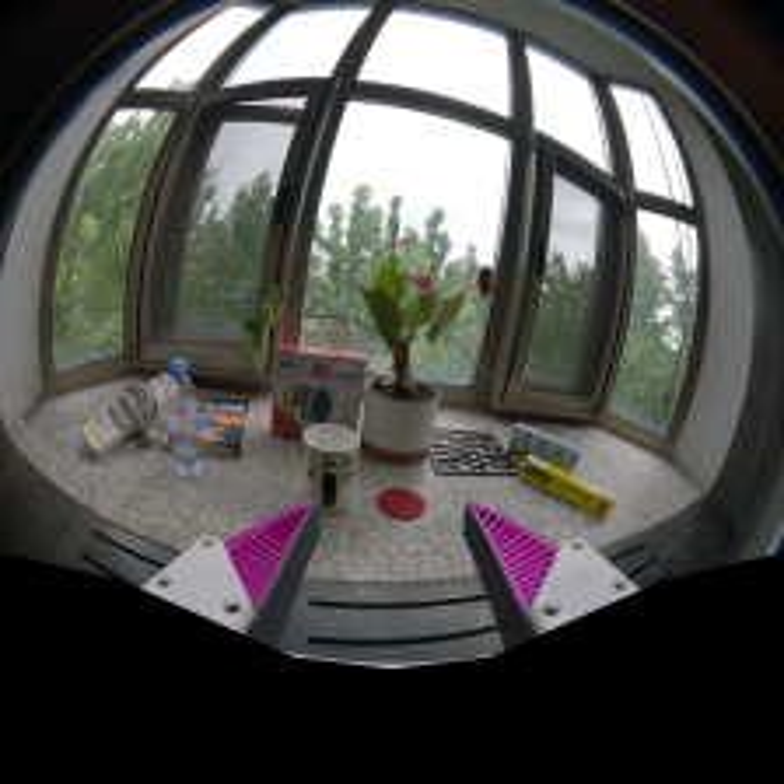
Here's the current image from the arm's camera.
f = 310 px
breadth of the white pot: 14.4 cm
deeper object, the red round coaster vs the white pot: the white pot
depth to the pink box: 66.5 cm
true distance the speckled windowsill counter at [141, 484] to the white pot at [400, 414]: 54.6 cm
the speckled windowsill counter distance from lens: 39.2 cm
